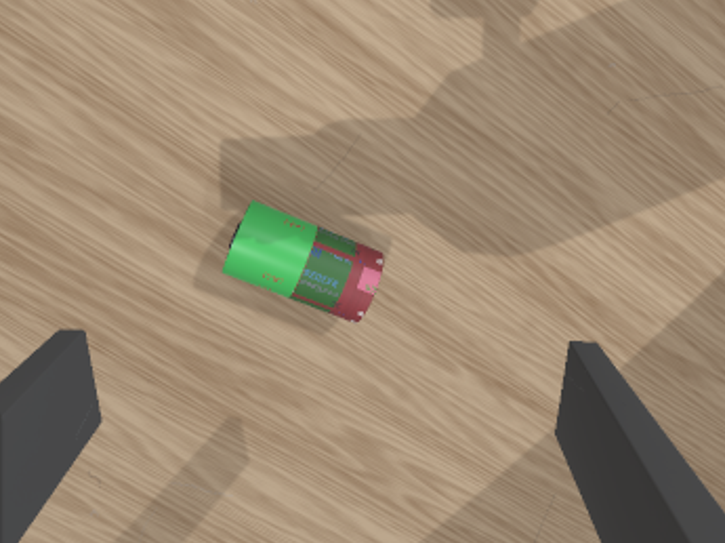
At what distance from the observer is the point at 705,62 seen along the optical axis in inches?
9.58

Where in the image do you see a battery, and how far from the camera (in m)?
(303, 262), 0.216 m

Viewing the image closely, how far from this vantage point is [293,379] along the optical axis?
10.40 inches

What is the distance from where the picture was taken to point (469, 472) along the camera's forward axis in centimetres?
28.7

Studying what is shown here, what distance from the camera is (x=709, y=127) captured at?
9.92 inches

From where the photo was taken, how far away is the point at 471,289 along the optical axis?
0.857ft

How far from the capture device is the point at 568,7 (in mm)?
231
